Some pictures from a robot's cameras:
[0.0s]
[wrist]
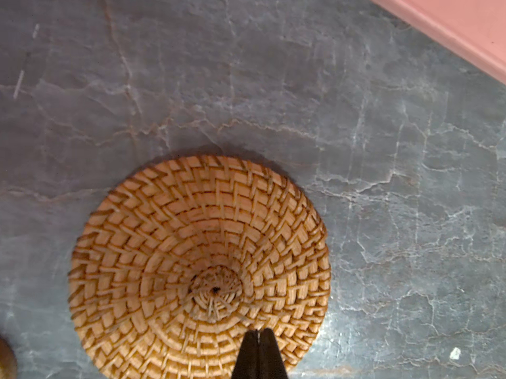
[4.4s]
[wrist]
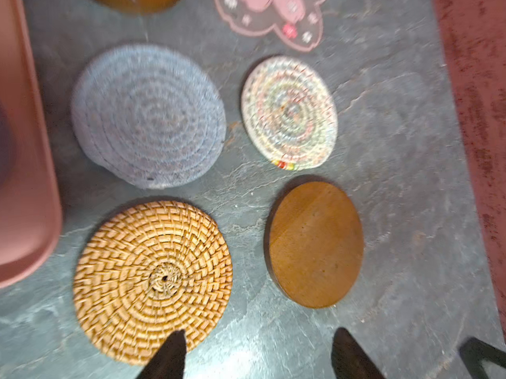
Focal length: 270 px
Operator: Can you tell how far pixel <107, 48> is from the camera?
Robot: 202 mm
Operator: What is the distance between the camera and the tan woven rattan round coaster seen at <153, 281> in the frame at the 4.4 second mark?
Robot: 194 mm
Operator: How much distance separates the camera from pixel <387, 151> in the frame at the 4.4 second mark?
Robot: 319 mm
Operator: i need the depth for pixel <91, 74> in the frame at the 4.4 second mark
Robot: 189 mm
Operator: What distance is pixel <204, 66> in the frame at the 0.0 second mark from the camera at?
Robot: 105 mm
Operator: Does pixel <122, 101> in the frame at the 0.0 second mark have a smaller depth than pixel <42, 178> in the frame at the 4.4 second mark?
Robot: yes
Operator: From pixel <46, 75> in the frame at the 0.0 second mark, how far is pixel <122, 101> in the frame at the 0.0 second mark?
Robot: 26 mm
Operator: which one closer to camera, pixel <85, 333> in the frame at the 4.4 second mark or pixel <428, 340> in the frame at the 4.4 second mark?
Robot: pixel <85, 333> in the frame at the 4.4 second mark
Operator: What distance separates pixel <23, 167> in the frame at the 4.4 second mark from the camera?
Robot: 169 mm
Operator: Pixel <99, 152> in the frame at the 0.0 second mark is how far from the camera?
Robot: 104 mm
